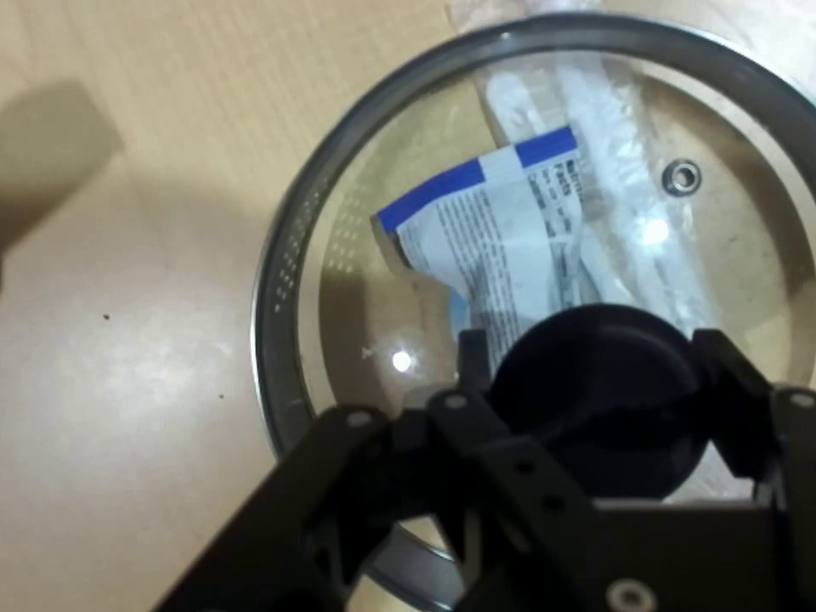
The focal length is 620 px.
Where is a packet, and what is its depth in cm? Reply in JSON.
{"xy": [519, 229], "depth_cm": 21.3}
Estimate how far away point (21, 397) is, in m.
0.249
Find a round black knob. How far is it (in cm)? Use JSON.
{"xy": [604, 403], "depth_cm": 14.6}
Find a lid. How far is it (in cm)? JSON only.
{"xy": [413, 318], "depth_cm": 24.5}
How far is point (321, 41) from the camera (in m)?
0.221
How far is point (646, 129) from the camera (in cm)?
21.9
